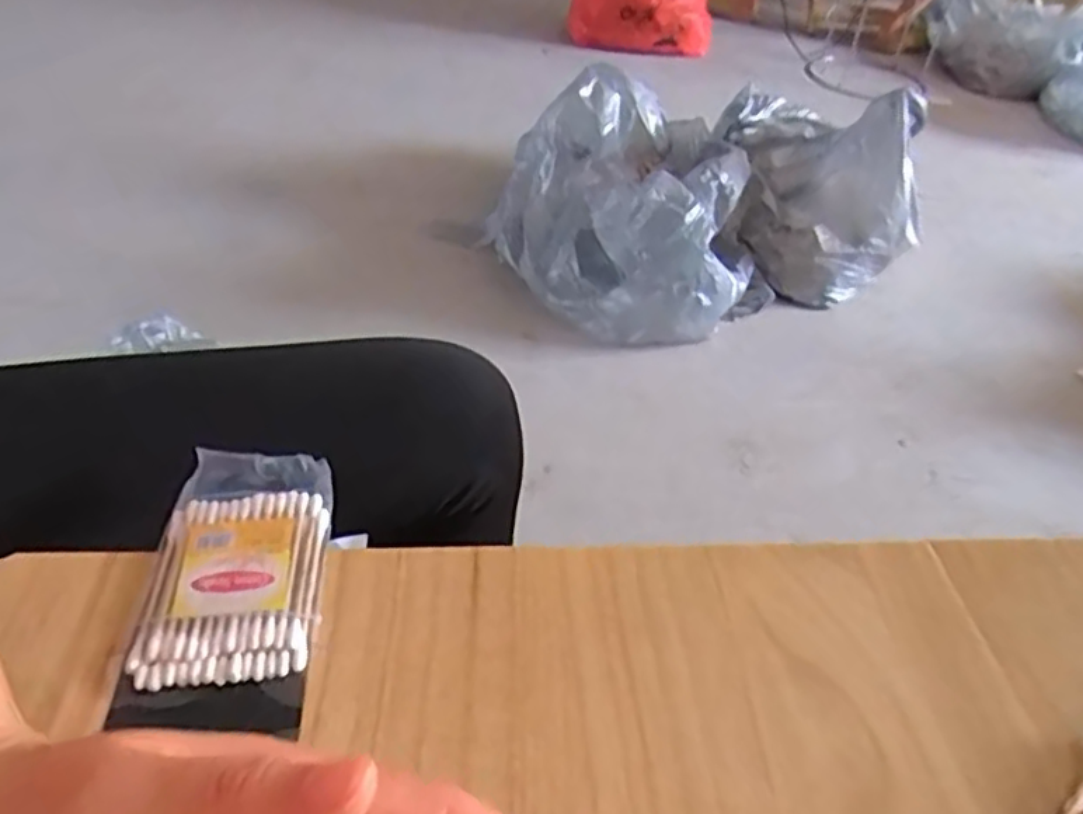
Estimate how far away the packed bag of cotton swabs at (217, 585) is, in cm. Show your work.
Edge pixels: (228, 451), (228, 684)
Actual size ≈ 9.0 cm
Apparent size = 684 − 451 = 233 px
Focal length ≈ 820 px
Depth = focal length × actual size ÷ apparent size = 820 × 9.0 ÷ 233 = 31.7 cm
